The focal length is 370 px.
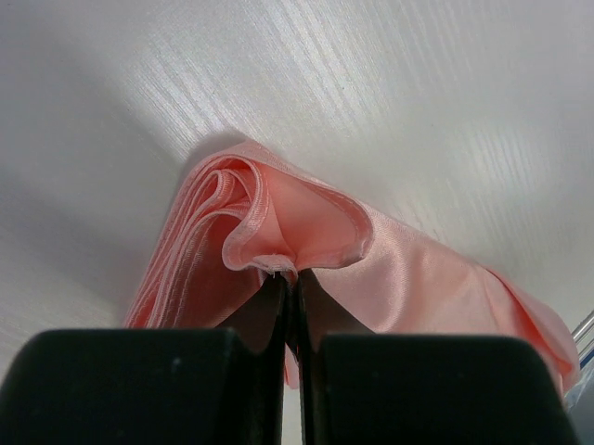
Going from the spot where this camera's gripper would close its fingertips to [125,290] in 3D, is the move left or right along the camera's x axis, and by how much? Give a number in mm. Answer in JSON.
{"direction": "left", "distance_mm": 57}

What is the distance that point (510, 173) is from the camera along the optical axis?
20.0 centimetres

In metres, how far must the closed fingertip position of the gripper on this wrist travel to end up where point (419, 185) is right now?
0.075

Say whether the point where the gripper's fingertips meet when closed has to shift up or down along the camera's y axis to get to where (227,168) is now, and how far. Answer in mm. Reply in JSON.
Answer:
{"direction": "up", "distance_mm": 38}

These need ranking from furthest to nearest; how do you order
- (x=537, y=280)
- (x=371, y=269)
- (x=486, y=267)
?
1. (x=537, y=280)
2. (x=486, y=267)
3. (x=371, y=269)

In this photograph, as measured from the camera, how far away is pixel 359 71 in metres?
0.136

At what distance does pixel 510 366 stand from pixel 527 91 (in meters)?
0.195

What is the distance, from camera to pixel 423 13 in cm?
13.9

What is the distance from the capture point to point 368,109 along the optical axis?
0.144 metres

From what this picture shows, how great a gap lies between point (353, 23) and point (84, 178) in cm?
10.3

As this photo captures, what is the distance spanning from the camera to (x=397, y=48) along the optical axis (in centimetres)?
14.0

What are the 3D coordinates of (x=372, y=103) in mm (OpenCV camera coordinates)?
(30, -48, 144)

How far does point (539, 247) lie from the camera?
0.246 meters

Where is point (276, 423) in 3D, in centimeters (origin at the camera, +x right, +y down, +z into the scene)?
(-0.4, 3.8, 6.8)

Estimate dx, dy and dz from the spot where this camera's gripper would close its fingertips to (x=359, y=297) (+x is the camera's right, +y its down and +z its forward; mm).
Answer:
(34, 18, 30)

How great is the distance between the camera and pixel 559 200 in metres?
0.234

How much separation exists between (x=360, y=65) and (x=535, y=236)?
18.2 cm

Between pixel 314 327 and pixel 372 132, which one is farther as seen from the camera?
pixel 372 132

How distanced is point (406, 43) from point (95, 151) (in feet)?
0.388

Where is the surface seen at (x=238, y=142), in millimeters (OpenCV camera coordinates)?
(-20, -28, 126)

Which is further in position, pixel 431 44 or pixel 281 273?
pixel 431 44

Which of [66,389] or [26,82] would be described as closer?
[66,389]

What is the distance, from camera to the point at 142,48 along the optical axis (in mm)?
103

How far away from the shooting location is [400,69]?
143 mm

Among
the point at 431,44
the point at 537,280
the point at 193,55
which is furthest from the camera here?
the point at 537,280

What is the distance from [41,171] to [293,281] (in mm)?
81

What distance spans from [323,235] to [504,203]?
0.413 ft
